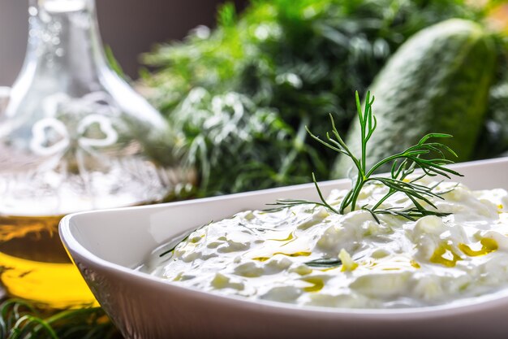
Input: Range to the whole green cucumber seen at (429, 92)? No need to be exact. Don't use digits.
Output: Forty-five centimetres
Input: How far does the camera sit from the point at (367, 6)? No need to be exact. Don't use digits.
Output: Fifty-four centimetres
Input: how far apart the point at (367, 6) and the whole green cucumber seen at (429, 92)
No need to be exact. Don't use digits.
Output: Ten centimetres
